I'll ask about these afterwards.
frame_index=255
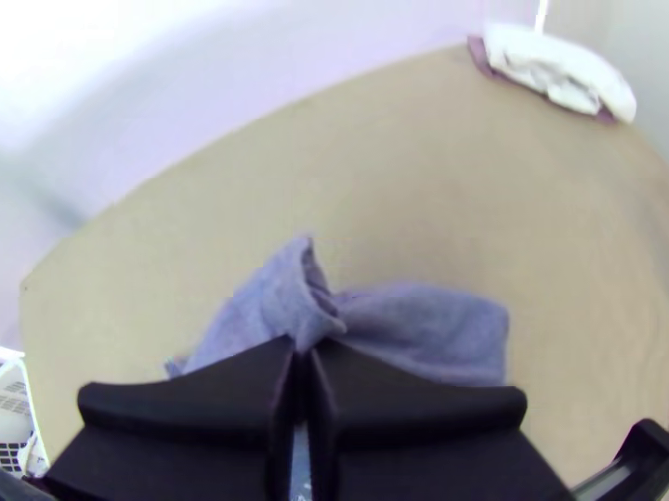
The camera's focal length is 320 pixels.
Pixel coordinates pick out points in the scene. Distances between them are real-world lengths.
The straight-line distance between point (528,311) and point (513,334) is 3.3 centimetres.
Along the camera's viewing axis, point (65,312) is 34.0 centimetres out.
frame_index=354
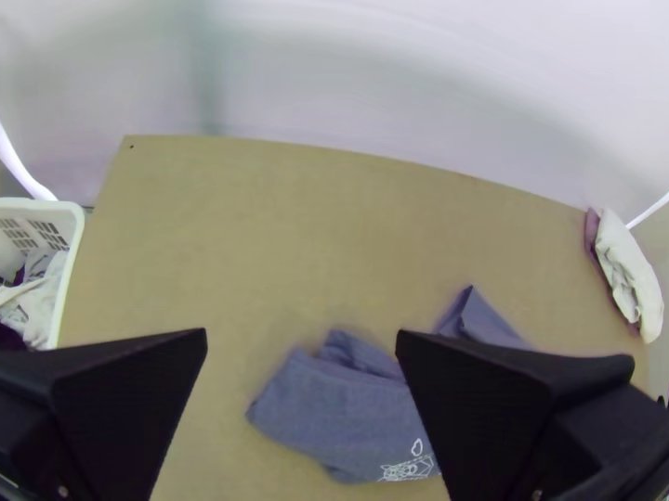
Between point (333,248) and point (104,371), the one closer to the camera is point (104,371).
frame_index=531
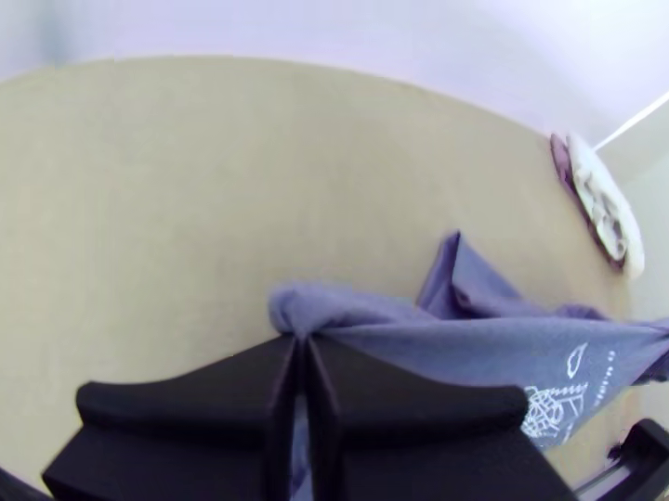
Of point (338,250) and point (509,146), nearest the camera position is point (338,250).
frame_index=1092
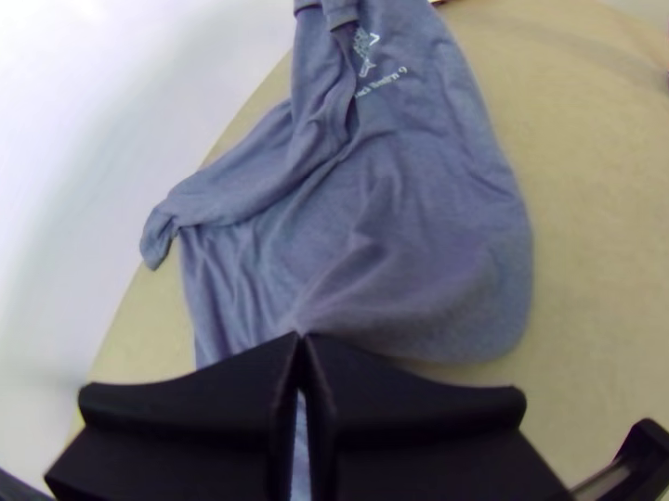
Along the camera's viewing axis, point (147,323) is 34.0 centimetres out.
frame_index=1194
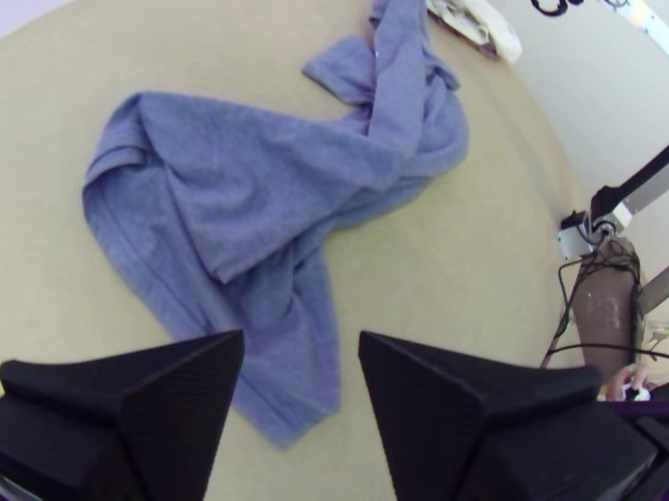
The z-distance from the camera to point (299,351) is 23.3 centimetres.
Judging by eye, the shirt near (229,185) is 22.3 centimetres from the camera.
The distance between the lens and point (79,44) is 20.1 centimetres.
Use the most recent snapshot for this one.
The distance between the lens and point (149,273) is 20.2 centimetres.
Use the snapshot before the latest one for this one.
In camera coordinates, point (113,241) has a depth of 40.9 centimetres.
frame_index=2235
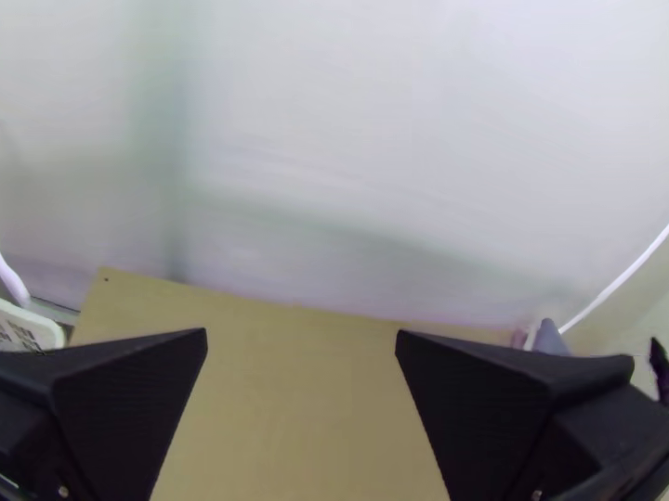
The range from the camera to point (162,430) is 6.8 centimetres.
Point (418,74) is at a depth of 36.2 centimetres.
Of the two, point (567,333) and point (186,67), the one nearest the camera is point (186,67).
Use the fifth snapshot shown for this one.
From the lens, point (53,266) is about 16.9 centimetres away.
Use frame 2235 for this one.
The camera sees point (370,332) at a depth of 60.6 centimetres.
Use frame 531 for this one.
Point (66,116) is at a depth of 18.5 centimetres.
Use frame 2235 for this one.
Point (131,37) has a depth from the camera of 26.9 centimetres.
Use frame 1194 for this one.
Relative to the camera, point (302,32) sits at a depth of 32.5 centimetres.
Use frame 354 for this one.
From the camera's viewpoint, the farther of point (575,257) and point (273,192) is point (575,257).
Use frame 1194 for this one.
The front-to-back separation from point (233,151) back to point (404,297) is 7.0 centimetres.
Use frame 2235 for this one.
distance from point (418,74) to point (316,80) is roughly 13.4 centimetres
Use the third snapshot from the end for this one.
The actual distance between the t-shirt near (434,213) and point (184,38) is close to 46.5 centimetres.
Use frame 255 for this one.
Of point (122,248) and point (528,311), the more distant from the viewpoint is point (122,248).
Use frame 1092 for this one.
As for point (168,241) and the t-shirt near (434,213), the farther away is point (168,241).
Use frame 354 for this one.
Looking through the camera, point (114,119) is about 46.1 centimetres away.
